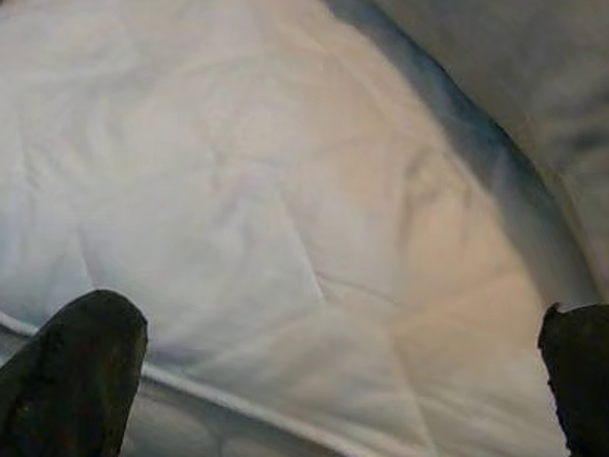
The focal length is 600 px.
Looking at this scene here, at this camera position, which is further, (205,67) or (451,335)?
(205,67)

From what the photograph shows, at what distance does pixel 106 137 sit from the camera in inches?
14.75

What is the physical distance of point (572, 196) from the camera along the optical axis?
267 mm

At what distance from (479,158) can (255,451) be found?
0.222 metres

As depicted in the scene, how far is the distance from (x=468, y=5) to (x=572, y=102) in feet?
0.321

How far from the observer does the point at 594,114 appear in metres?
0.259

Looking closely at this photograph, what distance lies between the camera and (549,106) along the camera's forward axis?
281 millimetres

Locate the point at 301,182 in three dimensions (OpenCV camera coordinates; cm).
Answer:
(-0.2, -2.6, 35.4)

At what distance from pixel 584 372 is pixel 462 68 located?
290mm

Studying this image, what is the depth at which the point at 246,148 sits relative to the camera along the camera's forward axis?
37.1cm

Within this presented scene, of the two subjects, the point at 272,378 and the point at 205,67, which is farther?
the point at 205,67

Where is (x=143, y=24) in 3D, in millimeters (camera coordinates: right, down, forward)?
(-122, -154, 468)

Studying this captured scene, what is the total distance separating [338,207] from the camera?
1.129 ft

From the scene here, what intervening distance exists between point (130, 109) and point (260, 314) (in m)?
0.168

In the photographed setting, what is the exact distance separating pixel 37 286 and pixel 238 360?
121 millimetres

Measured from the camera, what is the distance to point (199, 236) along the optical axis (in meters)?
0.335

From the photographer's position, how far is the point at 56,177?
1.165 feet

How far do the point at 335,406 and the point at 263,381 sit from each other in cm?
4.0

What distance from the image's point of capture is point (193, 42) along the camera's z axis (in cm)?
45.1

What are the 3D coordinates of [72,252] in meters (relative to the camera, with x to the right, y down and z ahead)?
(-0.130, 0.014, 0.334)
